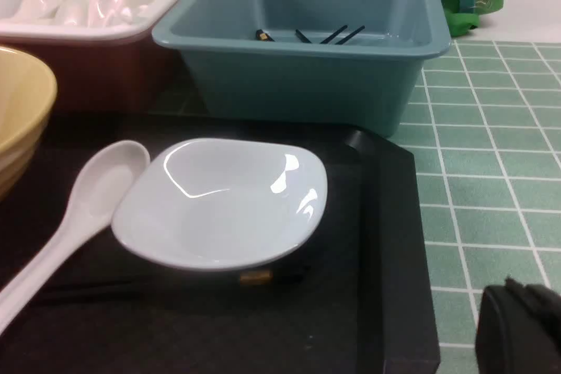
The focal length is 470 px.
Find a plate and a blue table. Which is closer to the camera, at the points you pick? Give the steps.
Plate: pixel (222, 204), depth ≈ 33.5 cm
Blue table: pixel (547, 172), depth ≈ 39.0 cm
Depths: 33.5 < 39.0
Closer to the camera: plate
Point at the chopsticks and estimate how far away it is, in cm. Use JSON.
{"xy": [255, 275], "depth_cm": 28.1}
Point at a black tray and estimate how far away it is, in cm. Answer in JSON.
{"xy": [395, 235], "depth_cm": 28.6}
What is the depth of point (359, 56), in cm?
34.7
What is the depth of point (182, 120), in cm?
41.7
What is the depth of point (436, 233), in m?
0.332
